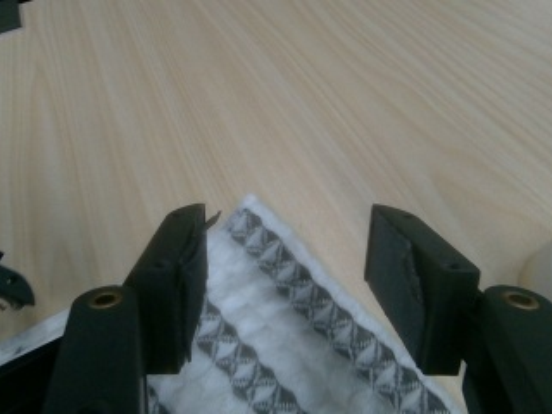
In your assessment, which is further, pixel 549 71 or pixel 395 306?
pixel 549 71

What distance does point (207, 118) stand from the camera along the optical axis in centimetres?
20.8

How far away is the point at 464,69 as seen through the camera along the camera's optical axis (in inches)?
8.79

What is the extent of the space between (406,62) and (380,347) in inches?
6.59

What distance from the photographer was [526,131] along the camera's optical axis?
197mm

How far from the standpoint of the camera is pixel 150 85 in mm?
223

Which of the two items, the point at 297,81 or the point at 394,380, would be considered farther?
the point at 297,81

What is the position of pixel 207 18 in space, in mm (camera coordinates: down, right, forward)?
(-132, -48, 258)

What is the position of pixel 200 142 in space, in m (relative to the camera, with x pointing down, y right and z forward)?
(-0.035, -0.041, 0.199)

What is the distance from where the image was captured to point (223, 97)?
216 mm

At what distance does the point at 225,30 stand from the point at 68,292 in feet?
0.625

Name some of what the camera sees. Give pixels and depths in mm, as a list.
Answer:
- towel [276, 345]: 142 mm

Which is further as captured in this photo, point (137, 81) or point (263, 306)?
point (137, 81)

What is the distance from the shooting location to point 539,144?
0.633 ft

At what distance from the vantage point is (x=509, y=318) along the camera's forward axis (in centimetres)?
6.3

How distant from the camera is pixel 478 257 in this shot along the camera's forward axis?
0.529ft

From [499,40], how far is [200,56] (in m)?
0.184

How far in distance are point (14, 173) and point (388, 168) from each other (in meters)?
0.195
